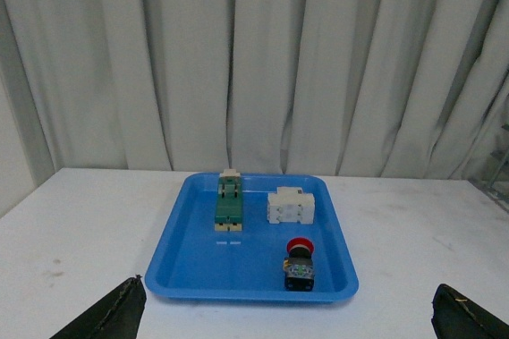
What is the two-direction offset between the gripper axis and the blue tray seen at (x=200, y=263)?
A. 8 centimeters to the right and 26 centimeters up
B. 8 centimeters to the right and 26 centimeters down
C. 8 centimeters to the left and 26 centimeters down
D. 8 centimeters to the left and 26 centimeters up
C
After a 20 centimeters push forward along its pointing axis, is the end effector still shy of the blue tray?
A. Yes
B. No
A
